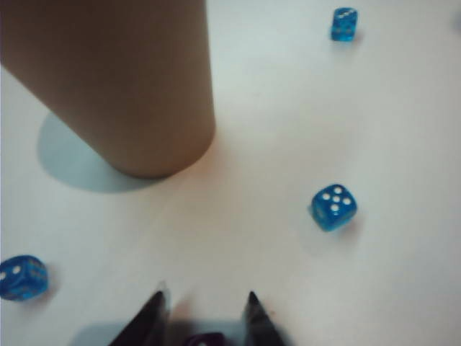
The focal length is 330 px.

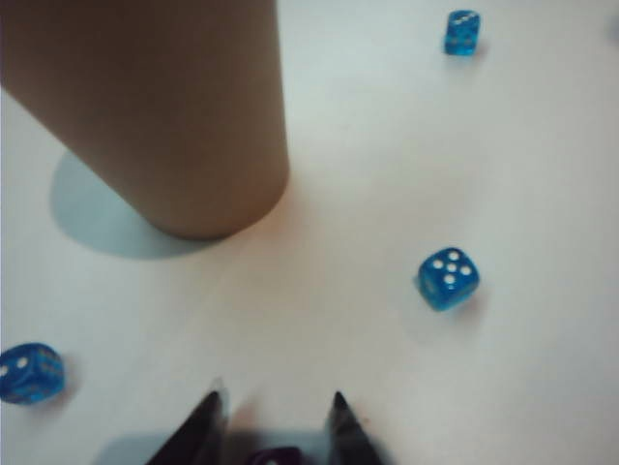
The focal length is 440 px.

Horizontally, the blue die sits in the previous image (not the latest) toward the left.
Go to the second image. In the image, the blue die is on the left.
